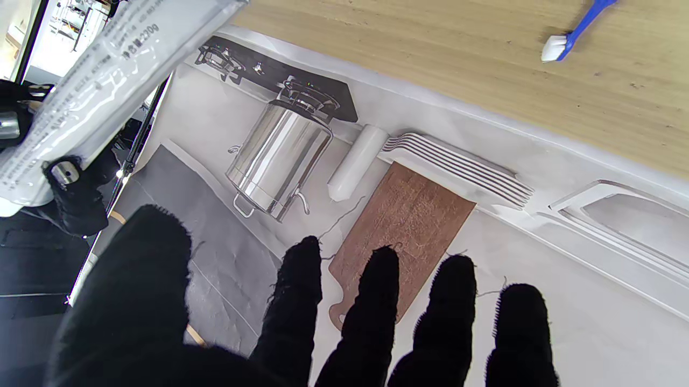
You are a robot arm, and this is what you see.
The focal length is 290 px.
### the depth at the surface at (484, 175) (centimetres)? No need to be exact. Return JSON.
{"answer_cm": 49}

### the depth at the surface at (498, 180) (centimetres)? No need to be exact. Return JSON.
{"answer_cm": 48}

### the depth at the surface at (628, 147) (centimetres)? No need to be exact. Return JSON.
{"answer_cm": 35}

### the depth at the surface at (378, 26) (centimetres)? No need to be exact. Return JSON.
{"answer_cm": 41}

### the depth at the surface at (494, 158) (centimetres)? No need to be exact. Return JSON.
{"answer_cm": 49}

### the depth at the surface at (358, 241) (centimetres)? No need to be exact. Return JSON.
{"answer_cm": 62}

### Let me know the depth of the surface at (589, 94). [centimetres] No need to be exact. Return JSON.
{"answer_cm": 30}

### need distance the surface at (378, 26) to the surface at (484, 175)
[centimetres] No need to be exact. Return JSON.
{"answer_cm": 29}

